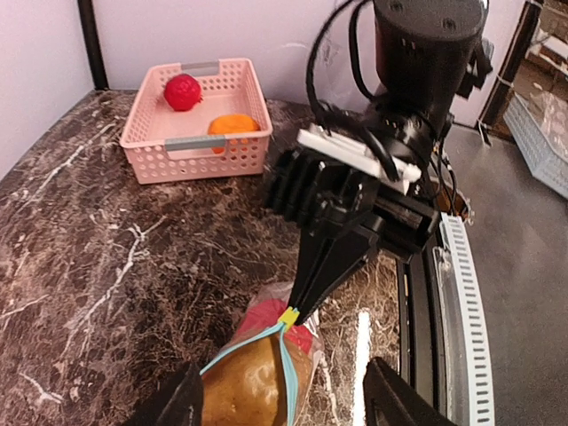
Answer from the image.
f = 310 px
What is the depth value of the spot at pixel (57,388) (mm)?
228 mm
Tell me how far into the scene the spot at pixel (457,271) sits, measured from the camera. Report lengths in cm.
35.8 cm
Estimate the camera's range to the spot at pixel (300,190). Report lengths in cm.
10.1 cm
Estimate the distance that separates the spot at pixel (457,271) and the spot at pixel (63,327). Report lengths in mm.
501 mm
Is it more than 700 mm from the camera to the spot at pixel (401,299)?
no
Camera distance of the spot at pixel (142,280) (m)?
0.328 m
